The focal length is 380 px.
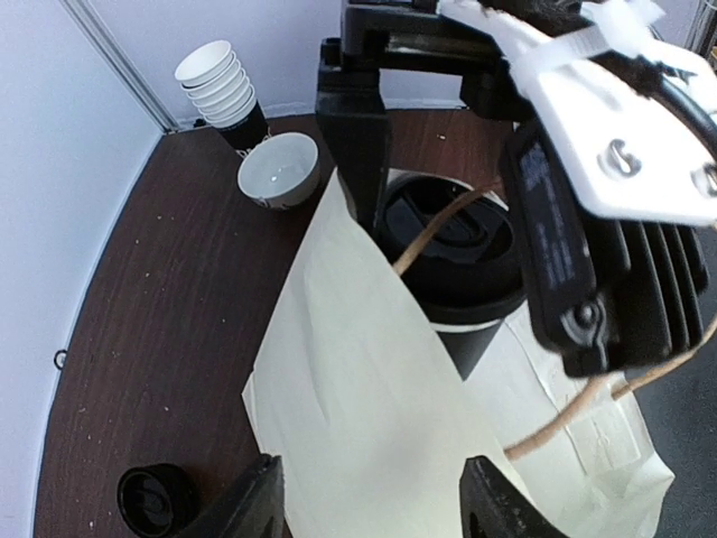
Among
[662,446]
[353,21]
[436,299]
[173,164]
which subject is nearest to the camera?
[353,21]

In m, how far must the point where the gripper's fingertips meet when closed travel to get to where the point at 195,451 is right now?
0.408

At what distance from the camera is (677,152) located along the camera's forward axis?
0.157 feet

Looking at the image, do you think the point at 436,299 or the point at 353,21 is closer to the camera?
the point at 353,21

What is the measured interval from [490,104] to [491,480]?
0.099 m

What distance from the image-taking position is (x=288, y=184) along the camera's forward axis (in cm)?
52.0

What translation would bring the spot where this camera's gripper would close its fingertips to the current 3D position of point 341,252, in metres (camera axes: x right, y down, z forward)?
(-0.013, -0.065, 0.070)

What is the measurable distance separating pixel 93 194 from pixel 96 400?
391 mm

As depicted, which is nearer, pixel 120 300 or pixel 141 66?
pixel 120 300

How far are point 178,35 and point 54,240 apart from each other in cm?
43.2

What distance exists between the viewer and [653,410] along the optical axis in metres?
0.307

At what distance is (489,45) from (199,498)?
0.490 m

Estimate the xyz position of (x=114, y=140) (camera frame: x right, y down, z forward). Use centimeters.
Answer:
(-51.6, -28.4, 61.2)

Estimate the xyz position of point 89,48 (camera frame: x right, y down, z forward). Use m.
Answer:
(-0.539, -0.446, 0.493)

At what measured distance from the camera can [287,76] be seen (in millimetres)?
603

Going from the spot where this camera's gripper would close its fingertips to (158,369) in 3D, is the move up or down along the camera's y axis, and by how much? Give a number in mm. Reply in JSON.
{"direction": "down", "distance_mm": 71}

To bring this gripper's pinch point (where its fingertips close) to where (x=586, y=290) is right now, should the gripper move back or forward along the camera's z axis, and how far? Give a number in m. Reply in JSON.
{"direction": "back", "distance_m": 0.045}

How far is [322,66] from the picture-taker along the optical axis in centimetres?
11.3

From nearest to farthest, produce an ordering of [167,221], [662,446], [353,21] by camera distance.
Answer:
[353,21], [662,446], [167,221]

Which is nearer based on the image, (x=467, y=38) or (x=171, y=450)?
(x=467, y=38)

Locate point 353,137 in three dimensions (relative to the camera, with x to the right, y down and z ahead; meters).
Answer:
(-0.004, -0.042, 0.104)

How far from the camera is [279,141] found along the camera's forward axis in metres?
0.503

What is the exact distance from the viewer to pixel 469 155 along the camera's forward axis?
496 mm

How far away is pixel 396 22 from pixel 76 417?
676mm

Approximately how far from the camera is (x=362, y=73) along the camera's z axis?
10.5cm

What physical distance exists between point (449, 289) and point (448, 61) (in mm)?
83

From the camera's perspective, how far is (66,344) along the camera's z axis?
540 millimetres
